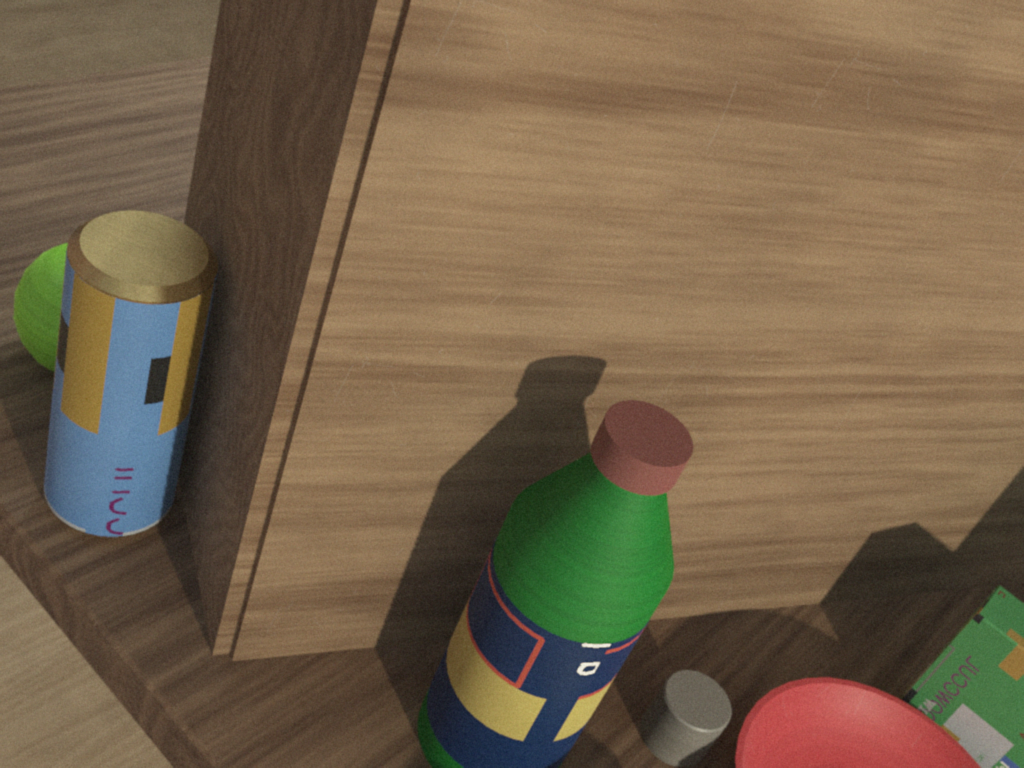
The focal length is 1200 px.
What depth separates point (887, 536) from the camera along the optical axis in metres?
0.579

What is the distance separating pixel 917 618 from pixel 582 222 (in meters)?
0.353

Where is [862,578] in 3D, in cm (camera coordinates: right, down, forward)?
(17.6, 9.8, 60.0)

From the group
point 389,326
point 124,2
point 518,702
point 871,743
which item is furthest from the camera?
point 124,2

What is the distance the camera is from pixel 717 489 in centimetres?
50.1

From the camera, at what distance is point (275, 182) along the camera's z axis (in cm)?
39.0

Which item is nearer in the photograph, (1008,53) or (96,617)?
(1008,53)

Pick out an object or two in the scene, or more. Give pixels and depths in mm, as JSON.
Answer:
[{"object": "can", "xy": [126, 370], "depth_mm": 437}, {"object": "cylinder", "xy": [685, 718], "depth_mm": 486}]

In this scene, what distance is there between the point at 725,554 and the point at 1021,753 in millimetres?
150

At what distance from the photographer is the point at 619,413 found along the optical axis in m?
0.382

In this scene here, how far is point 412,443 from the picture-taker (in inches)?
16.47

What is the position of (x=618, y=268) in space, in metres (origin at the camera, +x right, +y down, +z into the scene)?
(0.035, -0.038, 0.392)

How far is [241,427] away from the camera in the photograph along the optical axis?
1.411ft

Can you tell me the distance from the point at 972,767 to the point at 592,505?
25.5 centimetres

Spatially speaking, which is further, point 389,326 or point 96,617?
point 96,617

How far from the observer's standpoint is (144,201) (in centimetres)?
68.0

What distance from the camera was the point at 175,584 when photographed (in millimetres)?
492

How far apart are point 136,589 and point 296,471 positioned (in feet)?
0.398
